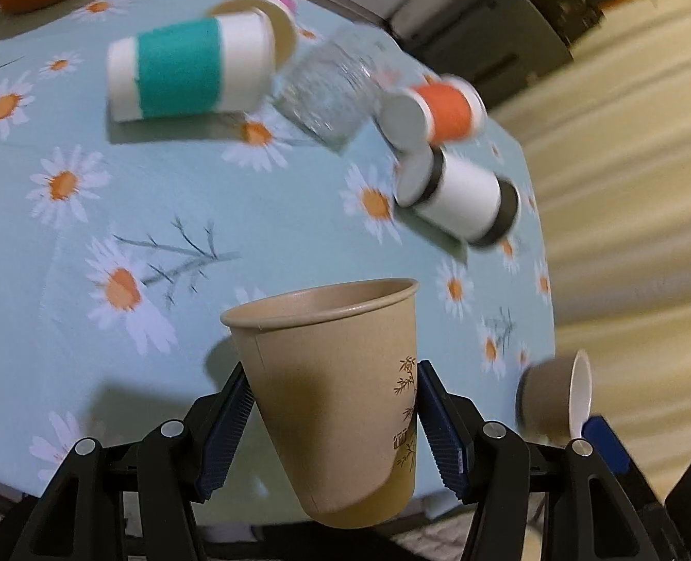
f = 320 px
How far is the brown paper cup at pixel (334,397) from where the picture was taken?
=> 8.2cm
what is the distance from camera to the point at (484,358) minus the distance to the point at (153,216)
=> 12.8cm
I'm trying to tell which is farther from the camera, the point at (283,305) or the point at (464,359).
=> The point at (464,359)
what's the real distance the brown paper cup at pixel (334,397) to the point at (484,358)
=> 24.4cm
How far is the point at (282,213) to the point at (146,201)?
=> 8.6cm
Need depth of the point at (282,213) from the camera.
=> 19.7cm
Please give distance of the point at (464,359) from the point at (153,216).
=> 26.1cm
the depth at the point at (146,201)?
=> 15.1cm
